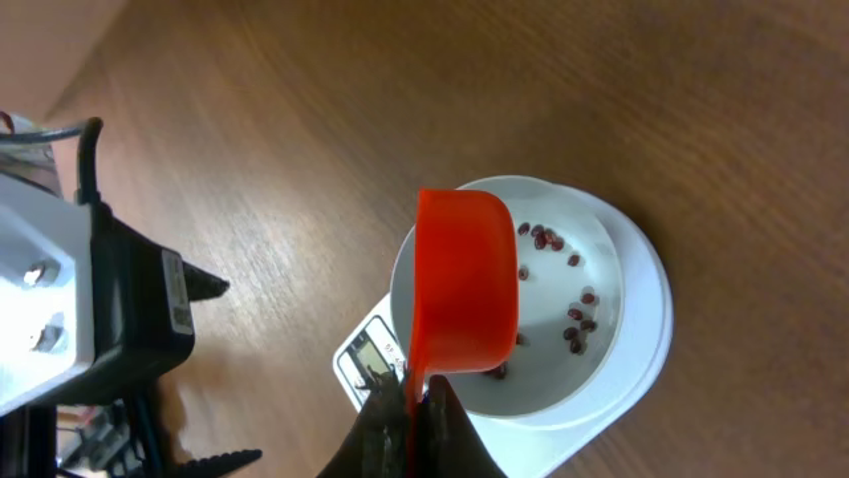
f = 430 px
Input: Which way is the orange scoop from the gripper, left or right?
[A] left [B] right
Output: [B] right
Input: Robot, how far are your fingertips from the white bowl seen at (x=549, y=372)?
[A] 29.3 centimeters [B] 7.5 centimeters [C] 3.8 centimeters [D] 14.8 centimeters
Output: [D] 14.8 centimeters
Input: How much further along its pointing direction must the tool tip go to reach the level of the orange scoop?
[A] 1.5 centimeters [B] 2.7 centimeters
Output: [A] 1.5 centimeters
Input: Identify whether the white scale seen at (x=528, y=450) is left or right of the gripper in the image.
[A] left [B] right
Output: [B] right
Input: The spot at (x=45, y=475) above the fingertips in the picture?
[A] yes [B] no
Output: [B] no
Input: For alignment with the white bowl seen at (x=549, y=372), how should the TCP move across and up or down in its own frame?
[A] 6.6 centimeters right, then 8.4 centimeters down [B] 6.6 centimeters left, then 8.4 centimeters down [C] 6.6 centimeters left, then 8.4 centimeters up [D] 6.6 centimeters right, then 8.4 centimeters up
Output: [A] 6.6 centimeters right, then 8.4 centimeters down
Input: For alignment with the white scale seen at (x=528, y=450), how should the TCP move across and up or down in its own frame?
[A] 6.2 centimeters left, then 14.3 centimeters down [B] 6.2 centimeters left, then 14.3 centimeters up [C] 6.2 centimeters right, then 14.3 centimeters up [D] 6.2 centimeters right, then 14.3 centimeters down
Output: [D] 6.2 centimeters right, then 14.3 centimeters down
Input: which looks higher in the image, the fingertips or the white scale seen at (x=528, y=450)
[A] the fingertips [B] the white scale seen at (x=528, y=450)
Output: [A] the fingertips
